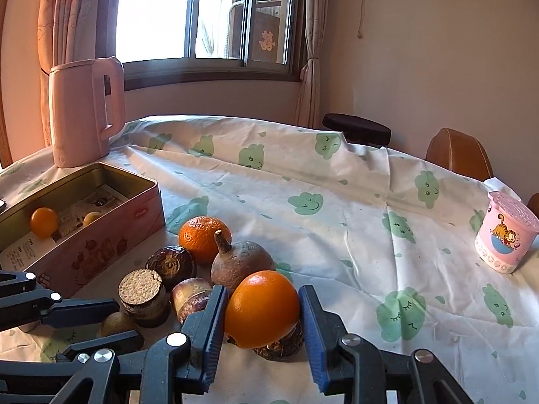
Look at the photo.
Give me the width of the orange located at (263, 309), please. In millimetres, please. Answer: 36 mm
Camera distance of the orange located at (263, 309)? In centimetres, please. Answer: 10.2 cm
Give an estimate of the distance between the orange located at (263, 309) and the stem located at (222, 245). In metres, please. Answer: 0.077 m
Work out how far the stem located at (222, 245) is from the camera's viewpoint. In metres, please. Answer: 0.170 m
